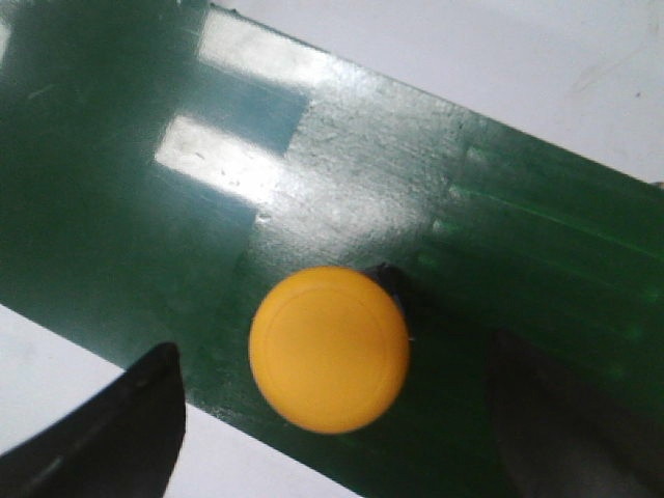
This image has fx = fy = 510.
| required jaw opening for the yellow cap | 3 centimetres |
